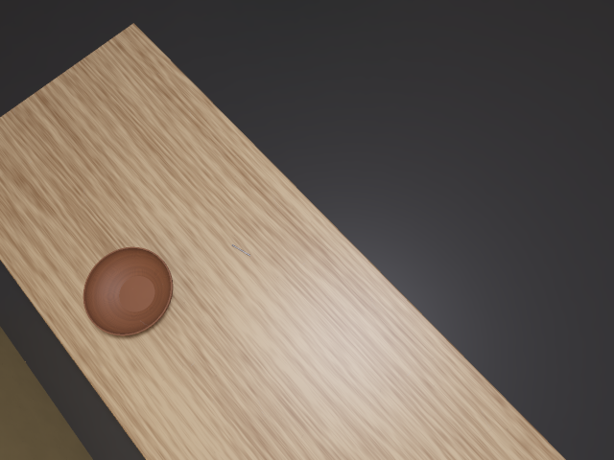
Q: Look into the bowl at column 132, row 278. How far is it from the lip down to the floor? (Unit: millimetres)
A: approx. 43 mm
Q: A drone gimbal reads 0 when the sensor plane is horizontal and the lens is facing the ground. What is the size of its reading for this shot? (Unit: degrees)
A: approx. 17 degrees
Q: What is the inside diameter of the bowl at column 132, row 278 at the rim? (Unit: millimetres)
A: approx. 153 mm
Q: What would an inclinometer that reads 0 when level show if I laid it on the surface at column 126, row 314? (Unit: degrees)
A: approx. 24 degrees
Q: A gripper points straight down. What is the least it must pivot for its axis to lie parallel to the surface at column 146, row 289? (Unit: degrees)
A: approx. 90 degrees
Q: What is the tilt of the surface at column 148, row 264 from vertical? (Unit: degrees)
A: approx. 57 degrees
